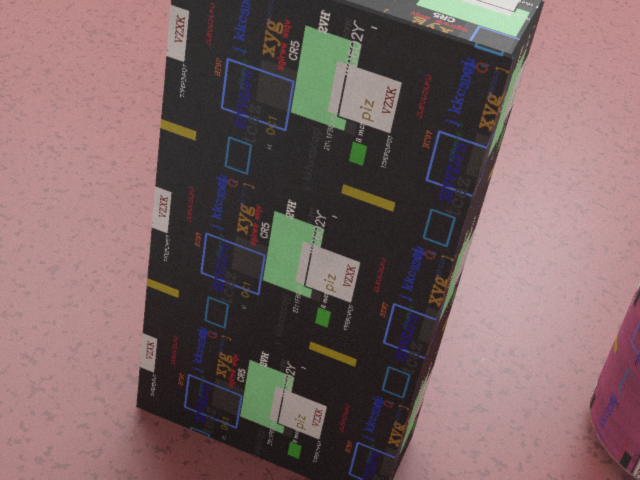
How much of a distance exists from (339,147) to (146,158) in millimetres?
235

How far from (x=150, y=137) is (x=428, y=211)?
0.260m

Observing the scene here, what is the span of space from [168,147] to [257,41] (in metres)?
0.051

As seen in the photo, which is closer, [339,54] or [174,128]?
[339,54]

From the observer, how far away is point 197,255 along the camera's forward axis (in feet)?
1.246

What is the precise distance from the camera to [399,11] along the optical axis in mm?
311

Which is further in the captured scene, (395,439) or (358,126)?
(395,439)

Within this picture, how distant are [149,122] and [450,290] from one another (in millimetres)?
251

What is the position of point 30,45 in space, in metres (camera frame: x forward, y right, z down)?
(0.616, -0.151, -0.101)

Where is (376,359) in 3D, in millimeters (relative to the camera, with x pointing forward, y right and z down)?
(376, 18, 38)

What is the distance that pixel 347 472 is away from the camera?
16.14 inches

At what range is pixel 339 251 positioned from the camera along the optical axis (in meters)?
0.357

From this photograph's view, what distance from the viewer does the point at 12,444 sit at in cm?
41.1

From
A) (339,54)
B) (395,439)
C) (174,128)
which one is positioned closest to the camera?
(339,54)

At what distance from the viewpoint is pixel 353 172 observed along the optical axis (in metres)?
0.339

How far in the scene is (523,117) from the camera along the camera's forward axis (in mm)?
637

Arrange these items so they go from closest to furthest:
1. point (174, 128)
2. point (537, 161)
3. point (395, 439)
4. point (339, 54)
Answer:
point (339, 54) → point (174, 128) → point (395, 439) → point (537, 161)

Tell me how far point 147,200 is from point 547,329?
0.606 feet

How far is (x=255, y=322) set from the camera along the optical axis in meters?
0.387

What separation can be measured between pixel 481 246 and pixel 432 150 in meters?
0.222

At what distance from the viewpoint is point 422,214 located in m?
0.339

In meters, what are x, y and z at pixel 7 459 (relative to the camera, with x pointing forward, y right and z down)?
(0.406, -0.107, 0.075)

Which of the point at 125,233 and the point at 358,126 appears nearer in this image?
the point at 358,126
